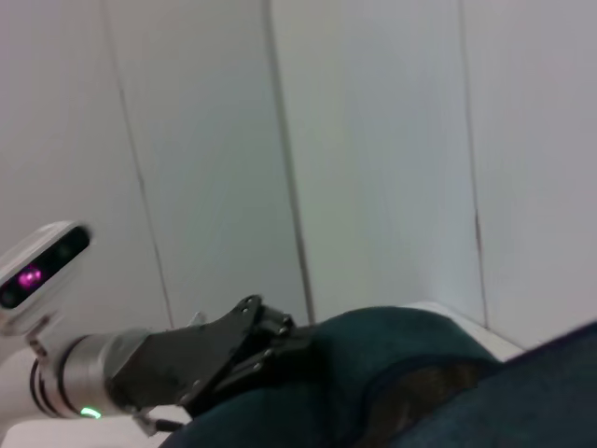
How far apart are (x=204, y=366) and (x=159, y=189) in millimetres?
997

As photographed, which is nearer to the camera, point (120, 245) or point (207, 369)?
point (207, 369)

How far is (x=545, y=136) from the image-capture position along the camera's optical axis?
21.41 inches

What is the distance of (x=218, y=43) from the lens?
1.24 m

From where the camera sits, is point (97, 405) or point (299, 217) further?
point (299, 217)

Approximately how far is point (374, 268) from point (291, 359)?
706 millimetres

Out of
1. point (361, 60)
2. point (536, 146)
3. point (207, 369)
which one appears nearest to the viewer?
point (207, 369)

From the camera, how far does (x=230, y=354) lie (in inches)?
12.68

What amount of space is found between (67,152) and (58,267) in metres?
0.93

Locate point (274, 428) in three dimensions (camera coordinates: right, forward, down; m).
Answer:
(-0.014, 0.273, 0.097)

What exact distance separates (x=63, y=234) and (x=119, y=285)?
3.258ft

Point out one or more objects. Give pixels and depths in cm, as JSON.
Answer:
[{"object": "bag", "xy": [401, 374], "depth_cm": 25.4}]

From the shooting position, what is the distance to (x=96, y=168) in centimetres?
123.6

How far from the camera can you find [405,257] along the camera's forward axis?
2.892 feet

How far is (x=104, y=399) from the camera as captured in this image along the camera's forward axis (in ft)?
1.21

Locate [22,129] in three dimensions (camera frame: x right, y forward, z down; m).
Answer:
(-0.588, 1.190, -0.203)

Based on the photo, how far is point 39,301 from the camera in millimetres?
370

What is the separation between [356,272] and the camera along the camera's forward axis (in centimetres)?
108.1
